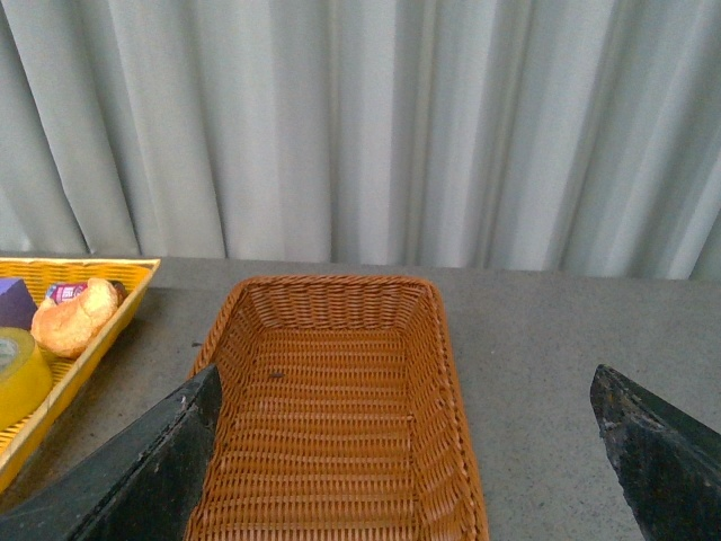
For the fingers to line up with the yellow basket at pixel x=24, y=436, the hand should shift 0.278 metres left.
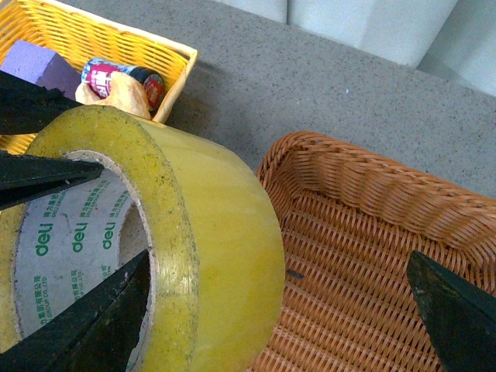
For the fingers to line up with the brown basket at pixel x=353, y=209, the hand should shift 0.095 metres right.
